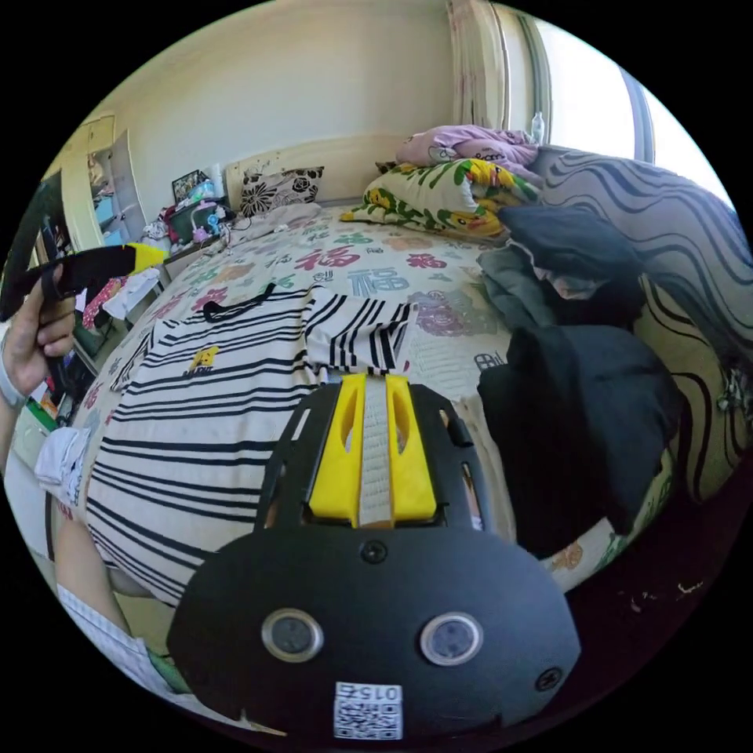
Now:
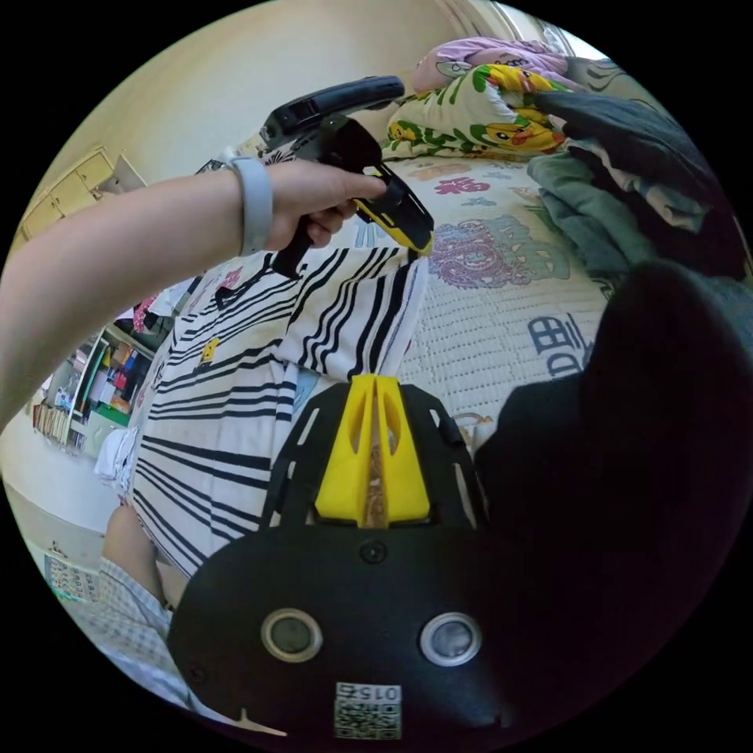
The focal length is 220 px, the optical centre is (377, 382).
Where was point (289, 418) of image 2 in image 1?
hidden
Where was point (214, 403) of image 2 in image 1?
[226, 402]
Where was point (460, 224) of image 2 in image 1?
[429, 293]
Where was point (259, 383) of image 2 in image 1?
[288, 385]
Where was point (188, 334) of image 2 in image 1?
[168, 339]
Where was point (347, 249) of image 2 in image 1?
[346, 296]
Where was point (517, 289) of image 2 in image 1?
[467, 338]
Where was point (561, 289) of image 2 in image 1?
[491, 339]
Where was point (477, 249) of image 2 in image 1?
[441, 312]
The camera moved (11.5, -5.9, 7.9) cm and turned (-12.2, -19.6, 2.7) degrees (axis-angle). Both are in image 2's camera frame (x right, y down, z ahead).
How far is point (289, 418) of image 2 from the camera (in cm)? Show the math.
In image 1: hidden, so can't triangulate
Depth by eye ≈ 19.7 cm
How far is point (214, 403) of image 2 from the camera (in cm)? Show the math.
In image 1: (226, 402)
Lens distortion: too large to triangulate
Depth by eye ≈ 25.8 cm
